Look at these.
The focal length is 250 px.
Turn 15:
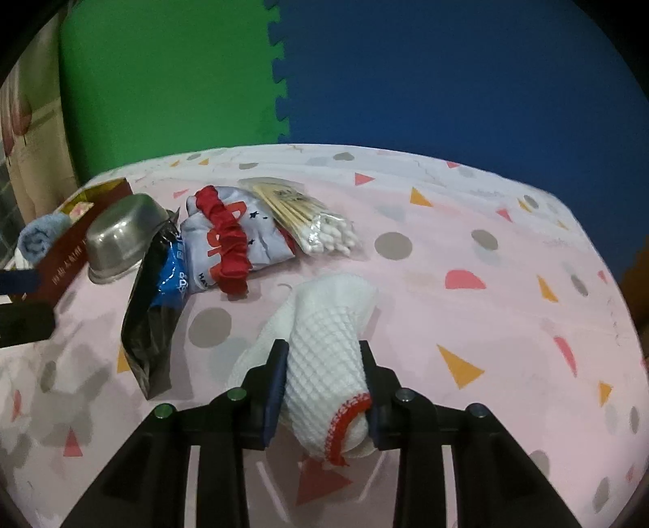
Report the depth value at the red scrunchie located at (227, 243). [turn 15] Roughly 17.4 cm from the viewpoint.
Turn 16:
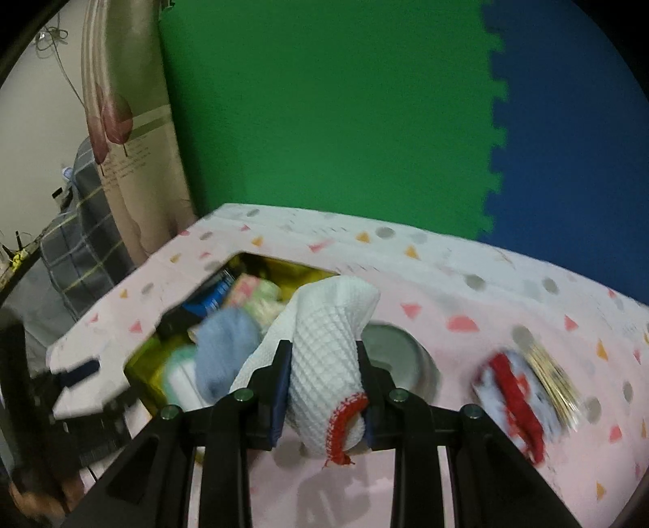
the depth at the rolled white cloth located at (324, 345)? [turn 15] The rolled white cloth located at (324, 345) sits about 9.7 cm away.
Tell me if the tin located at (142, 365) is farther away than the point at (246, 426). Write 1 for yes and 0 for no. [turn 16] 1
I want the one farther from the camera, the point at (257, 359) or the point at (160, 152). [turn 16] Farther: the point at (160, 152)
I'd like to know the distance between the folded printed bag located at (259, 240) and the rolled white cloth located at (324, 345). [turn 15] ~10.5 cm
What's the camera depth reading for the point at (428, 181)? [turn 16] It's about 35.5 cm away.
